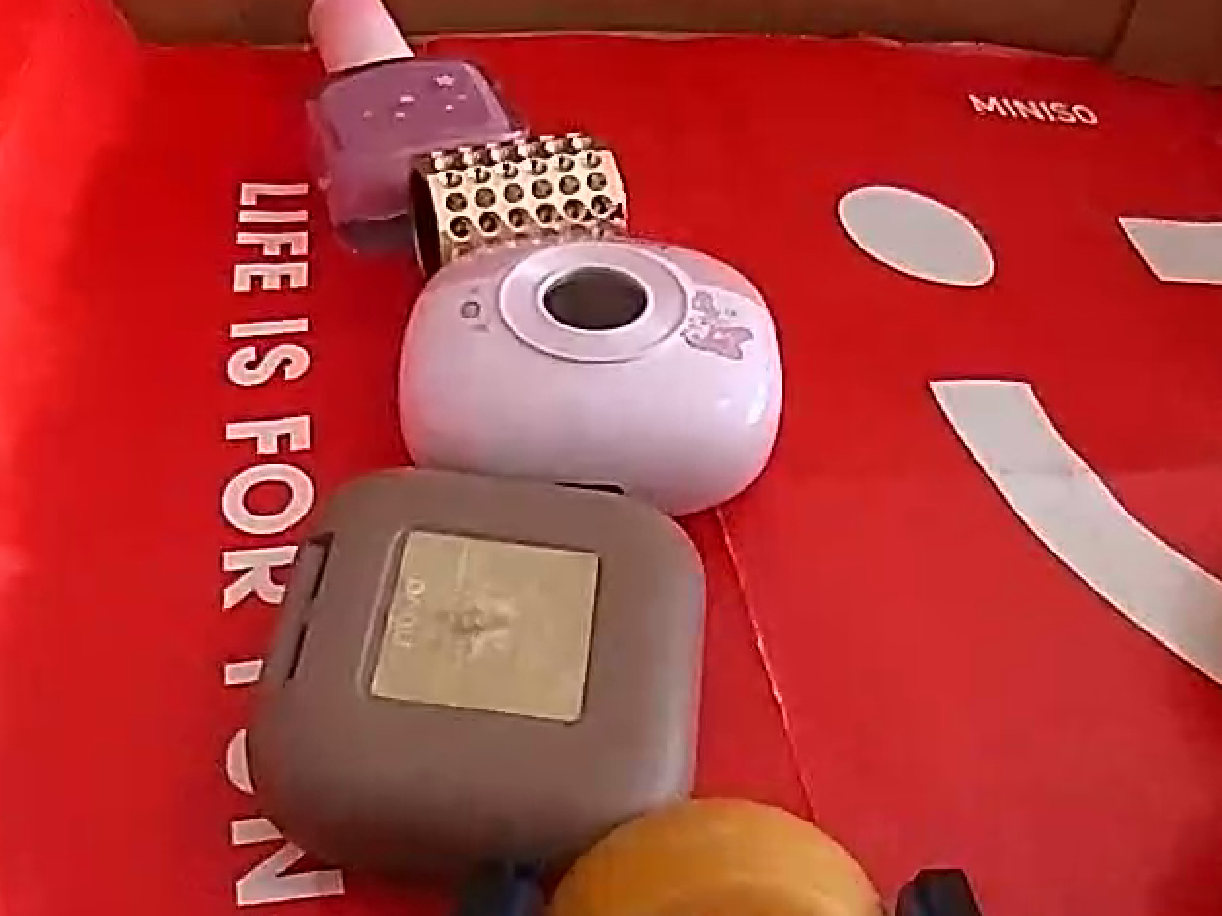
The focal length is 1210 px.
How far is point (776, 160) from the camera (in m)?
0.23
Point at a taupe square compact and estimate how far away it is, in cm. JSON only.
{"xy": [486, 653], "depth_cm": 12.6}
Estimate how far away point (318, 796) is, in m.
0.12
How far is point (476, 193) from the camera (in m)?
0.17
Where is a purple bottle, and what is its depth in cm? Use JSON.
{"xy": [388, 108], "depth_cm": 18.6}
